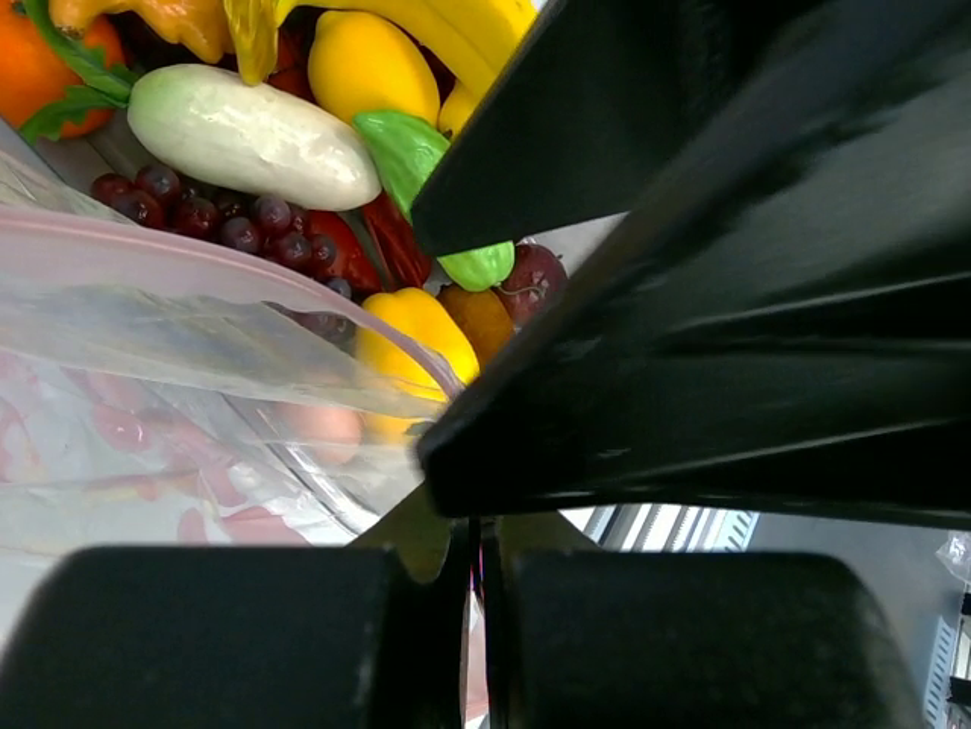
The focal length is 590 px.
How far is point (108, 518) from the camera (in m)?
0.291
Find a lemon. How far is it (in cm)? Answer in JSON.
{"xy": [366, 67], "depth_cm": 32.7}
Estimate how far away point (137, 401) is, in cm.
29.2
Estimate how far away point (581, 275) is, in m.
0.062
